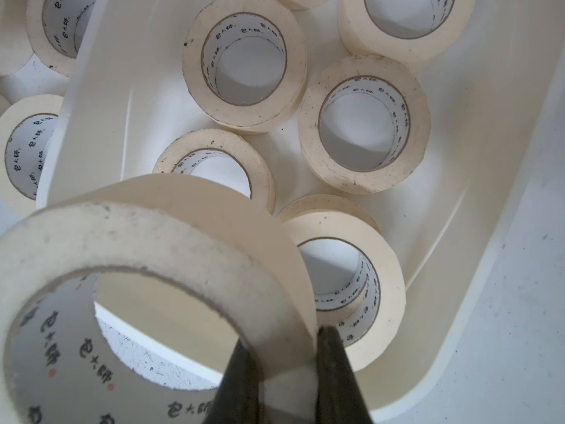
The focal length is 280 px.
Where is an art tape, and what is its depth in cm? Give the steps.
Location: (26, 124)
Edges: (5, 203), (32, 96)
Size in the image = √((32 − 5)² + (203 − 96)²) = 110 px
Physical size ≈ 10.2 cm
Depth = focal length × physical size / size in the image = 280 × 10.2 / 110 = 26.0 cm
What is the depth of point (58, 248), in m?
0.071
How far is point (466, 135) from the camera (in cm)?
26.8
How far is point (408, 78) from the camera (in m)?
0.248
